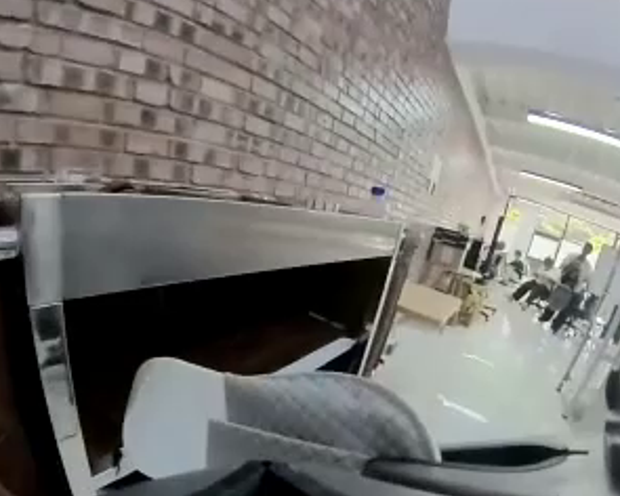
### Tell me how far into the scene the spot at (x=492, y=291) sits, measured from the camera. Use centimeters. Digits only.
466.5

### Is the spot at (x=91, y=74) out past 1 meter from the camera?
No

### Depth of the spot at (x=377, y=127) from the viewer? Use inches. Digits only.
66.8

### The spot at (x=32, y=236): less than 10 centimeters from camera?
No

